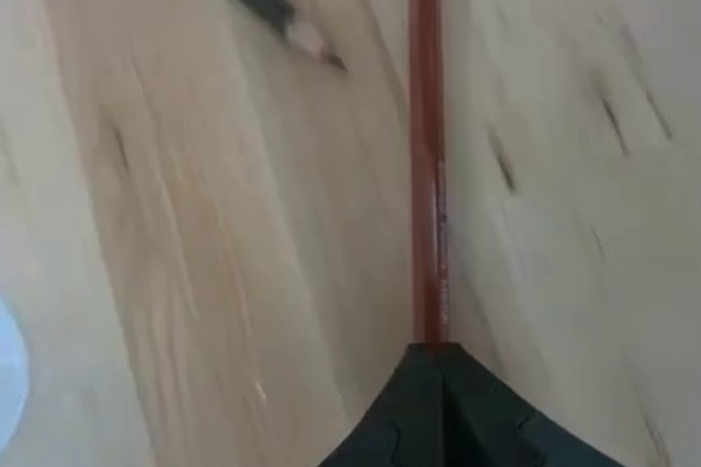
How far must I translate sideways so my jaws align with the dark pencil located at (272,14)?
A: 3 cm right B: 3 cm left
Answer:
B
how far to strafe and how far to raise or lower to aim at the reddish pencil located at (426,55)
A: 0 cm left, then 6 cm up B: 0 cm left, then 6 cm down
Answer:
A
From the fingertips, how far forward (along the gripper axis) is the dark pencil located at (272,14)? Round it.
Answer:
2 cm
